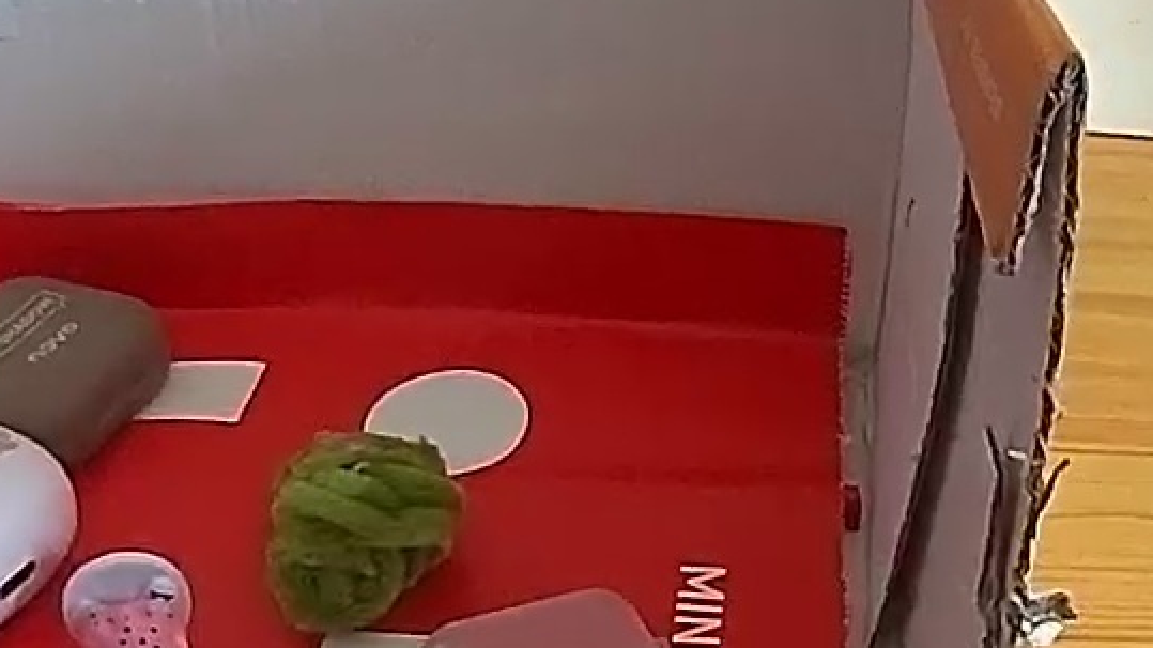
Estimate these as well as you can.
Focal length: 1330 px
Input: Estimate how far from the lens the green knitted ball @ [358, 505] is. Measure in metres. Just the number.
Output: 0.189
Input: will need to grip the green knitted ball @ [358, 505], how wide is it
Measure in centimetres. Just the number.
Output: 2.7
